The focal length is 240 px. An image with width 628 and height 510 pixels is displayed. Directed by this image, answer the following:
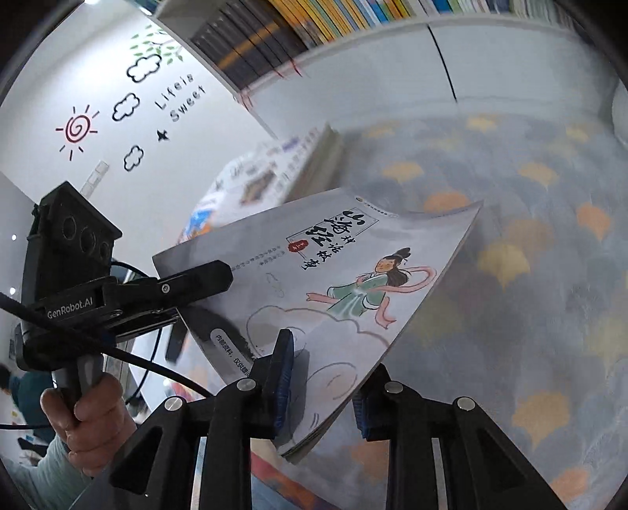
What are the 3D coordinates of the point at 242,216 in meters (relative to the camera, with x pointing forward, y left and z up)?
(0.312, 0.101, 0.082)

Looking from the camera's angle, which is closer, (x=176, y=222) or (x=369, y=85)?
(x=369, y=85)

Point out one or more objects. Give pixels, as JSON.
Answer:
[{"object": "pale sleeve", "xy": [35, 475]}]

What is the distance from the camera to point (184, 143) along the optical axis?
1300 millimetres

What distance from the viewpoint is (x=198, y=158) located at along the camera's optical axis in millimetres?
1406

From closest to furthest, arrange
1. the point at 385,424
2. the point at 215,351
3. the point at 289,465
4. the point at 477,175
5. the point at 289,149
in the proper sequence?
1. the point at 385,424
2. the point at 215,351
3. the point at 289,465
4. the point at 477,175
5. the point at 289,149

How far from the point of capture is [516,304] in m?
0.151

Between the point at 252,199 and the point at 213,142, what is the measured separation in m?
1.590

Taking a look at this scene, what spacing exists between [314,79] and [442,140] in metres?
0.306

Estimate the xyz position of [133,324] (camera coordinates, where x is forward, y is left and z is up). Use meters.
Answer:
(0.142, 0.138, -0.036)

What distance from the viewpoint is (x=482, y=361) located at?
0.151m

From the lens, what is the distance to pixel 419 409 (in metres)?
0.063

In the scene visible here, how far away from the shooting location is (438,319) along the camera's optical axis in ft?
0.614

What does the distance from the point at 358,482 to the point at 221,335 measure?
171mm

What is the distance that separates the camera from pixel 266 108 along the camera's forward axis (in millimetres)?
493

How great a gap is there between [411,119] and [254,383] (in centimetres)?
45.8

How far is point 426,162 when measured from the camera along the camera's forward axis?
274 mm

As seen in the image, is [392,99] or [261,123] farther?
[261,123]
